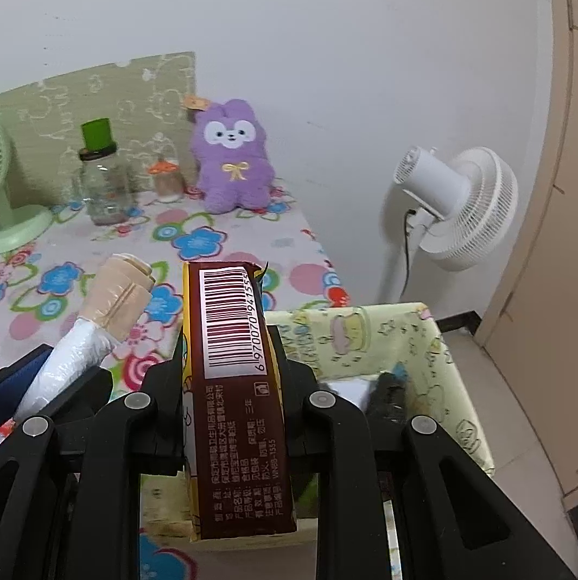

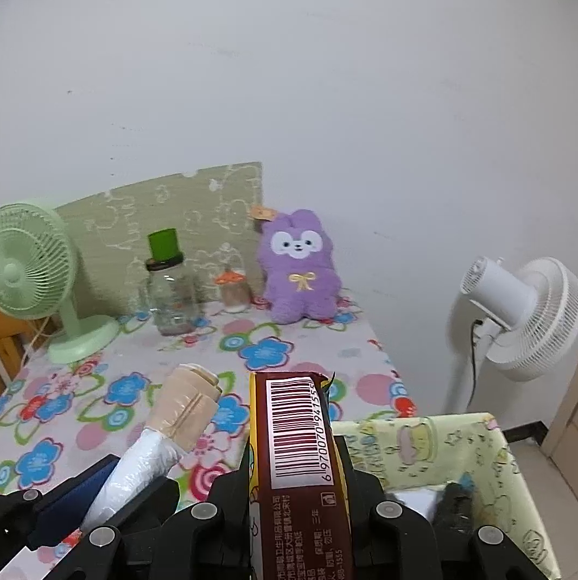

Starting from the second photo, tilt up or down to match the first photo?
down
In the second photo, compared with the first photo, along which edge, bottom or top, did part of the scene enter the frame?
top
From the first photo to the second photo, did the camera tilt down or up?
up
